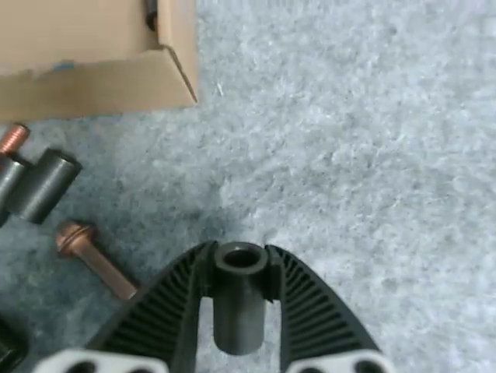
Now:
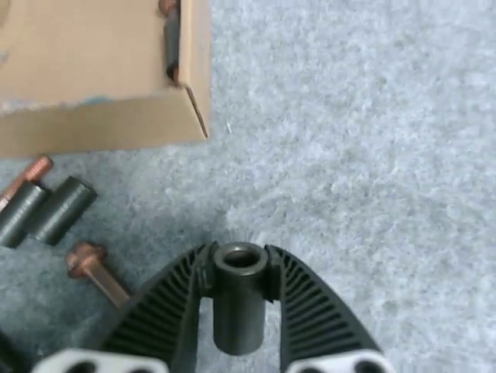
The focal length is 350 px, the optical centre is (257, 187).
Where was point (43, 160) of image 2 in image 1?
[19, 129]
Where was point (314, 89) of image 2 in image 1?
[315, 39]
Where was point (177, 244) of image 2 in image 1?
[170, 222]
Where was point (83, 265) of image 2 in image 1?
[73, 245]
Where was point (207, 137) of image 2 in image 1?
[196, 101]
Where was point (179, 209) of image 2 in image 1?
[169, 183]
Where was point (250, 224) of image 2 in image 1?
[246, 199]
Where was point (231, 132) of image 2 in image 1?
[222, 95]
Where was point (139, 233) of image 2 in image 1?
[128, 209]
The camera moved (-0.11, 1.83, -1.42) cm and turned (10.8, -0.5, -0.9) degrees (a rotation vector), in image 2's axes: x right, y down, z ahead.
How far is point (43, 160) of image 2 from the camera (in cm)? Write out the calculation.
Match in image 1: (19, 129)
Lens distortion: small
Without the rotation = (19, 129) rotated by (-10.8, 0.5, 0.9) degrees = (27, 192)
Parallax in y = 192 − 160 = 32 px
Pixels from centre = 192 − 187 = 5 px
Depth = (focal length × move down − pixels from centre × move ahead) / parallax = (350 × 1.83 − 5 × (-1.42)) / 32 = (640.5 − (-7.1)) / 32 = 647.6 / 32 = 20.2 cm
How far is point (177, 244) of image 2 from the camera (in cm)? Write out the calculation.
Match in image 1: (170, 222)
Lens distortion: small
Without the rotation = (170, 222) rotated by (-10.8, 0.5, 0.9) degrees = (169, 289)
Parallax in y = 289 − 244 = 45 px
Pixels from centre = 289 − 187 = 102 px
Depth = (focal length × move down − pixels from centre × move ahead) / parallax = (350 × 1.83 − 102 × (-1.42)) / 45 = (640.5 − (-144.84)) / 45 = 785.34 / 45 = 17.5 cm
